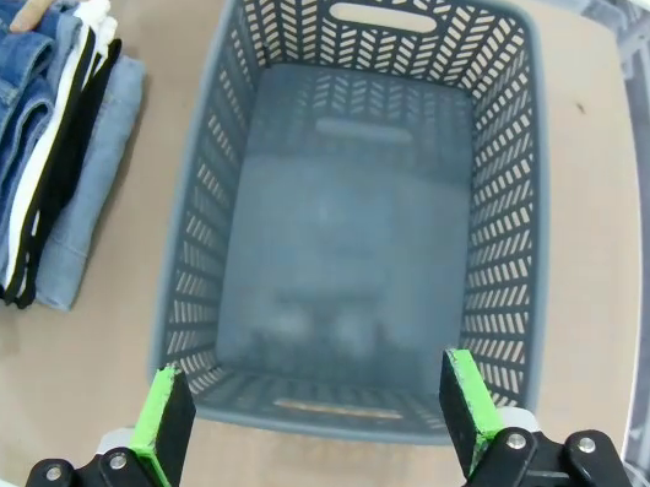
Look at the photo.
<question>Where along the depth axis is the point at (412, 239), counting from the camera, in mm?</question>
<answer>Approximately 370 mm.</answer>
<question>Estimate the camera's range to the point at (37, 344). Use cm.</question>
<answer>Close to 34.6 cm.</answer>
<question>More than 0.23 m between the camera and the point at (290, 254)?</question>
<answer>Yes.</answer>
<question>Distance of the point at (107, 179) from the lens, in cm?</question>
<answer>34.5 cm, roughly.</answer>
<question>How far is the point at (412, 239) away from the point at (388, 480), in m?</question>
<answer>It's about 0.206 m.</answer>
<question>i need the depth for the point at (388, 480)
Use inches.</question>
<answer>About 13.3 in from the camera.</answer>
